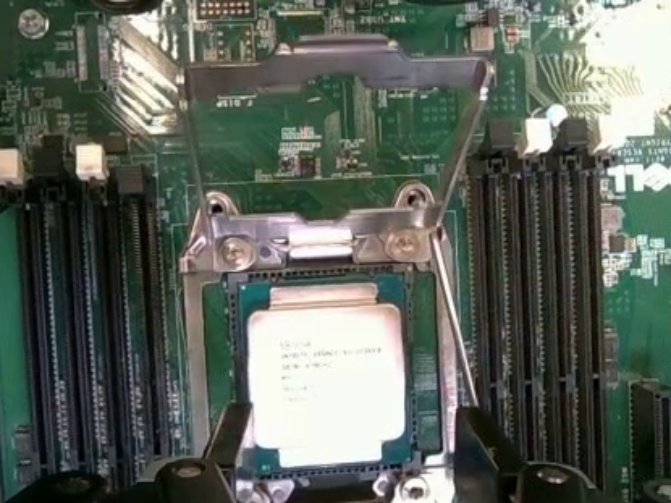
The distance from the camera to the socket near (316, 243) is 17cm.
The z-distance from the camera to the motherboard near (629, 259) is 19cm.
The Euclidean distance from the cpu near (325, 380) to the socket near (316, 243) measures 4cm.
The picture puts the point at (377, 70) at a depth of 12cm.
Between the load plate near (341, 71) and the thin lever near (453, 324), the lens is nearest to the load plate.
